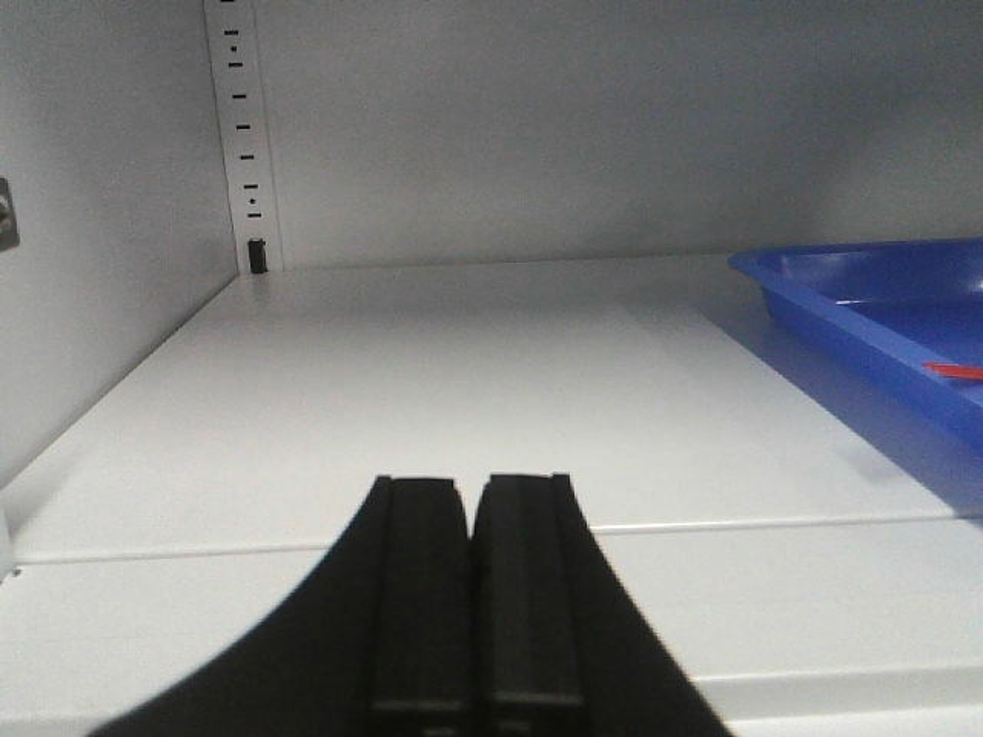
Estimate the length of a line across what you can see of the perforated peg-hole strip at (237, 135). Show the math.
True size ≈ 3.0 cm
Opposite edges: (221, 137), (266, 132)
Apparent size = sqrt((266 - 221)^2 + (137 - 132)^2) = 45 px
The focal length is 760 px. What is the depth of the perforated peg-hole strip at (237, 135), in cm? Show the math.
Distance from the camera = focal length * true size / apparent size = 760 * 3.0 / 45 = 50.7 cm
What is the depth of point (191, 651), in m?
0.173
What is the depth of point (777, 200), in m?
0.560
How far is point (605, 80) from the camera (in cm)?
52.8
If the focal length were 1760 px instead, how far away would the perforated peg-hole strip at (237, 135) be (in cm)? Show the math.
Distance from the camera = focal length * true size / apparent size = 1760 * 3.0 / 45 = 117.3 cm
